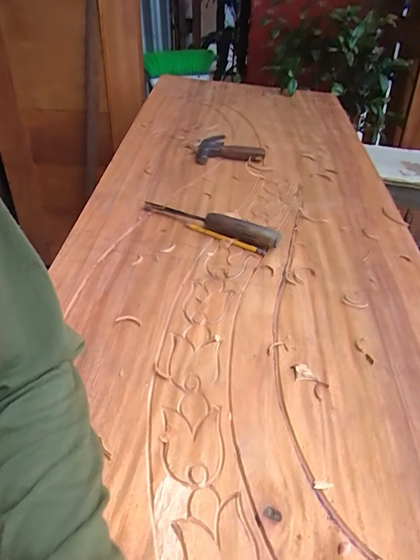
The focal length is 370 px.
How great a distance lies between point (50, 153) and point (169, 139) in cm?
80.1

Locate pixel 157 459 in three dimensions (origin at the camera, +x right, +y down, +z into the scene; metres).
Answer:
(-0.052, 0.176, 0.362)

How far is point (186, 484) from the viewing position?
0.350m

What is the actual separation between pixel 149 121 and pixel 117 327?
2.104 feet

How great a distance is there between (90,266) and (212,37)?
1739 mm

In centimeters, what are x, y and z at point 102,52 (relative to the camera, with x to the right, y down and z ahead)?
(-37.0, -78.3, 127.4)

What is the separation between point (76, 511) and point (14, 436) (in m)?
0.076

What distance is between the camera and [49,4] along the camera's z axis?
1.233m

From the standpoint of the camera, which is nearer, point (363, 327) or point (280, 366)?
point (280, 366)

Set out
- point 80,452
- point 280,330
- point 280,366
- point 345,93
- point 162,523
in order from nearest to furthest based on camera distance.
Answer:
point 80,452 < point 162,523 < point 280,366 < point 280,330 < point 345,93

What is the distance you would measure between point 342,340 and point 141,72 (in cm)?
129.2

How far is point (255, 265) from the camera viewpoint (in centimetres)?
58.2

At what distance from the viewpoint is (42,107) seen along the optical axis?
1.387 meters

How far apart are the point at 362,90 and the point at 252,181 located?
850 mm

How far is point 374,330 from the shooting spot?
0.502m

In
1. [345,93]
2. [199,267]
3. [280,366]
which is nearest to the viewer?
[280,366]

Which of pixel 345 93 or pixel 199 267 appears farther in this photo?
pixel 345 93

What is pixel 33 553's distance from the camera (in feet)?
0.786

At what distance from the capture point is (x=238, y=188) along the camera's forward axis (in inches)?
28.88

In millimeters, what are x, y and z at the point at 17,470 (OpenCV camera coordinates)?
(-143, 142, 276)

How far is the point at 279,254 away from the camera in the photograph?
23.46 inches

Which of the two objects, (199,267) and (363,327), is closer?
(363,327)

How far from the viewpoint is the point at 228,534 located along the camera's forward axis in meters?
0.322
